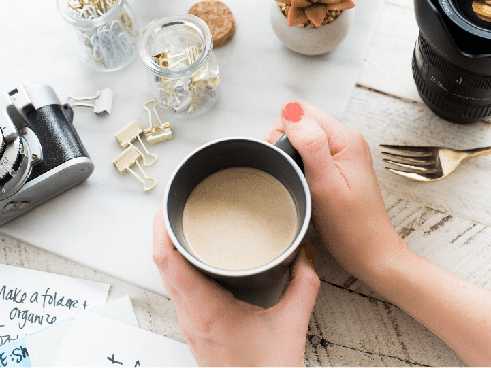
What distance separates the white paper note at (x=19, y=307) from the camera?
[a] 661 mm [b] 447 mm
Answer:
[b] 447 mm
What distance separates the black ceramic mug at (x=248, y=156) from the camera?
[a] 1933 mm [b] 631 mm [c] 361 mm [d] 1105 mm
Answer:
[c] 361 mm
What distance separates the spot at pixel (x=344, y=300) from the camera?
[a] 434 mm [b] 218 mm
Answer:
[a] 434 mm
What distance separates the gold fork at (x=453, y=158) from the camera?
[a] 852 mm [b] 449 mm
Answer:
[b] 449 mm
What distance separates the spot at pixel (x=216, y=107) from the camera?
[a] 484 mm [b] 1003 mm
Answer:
[a] 484 mm
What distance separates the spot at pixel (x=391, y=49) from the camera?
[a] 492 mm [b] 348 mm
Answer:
[a] 492 mm
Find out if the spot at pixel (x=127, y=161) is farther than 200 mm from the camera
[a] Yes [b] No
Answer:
[a] Yes
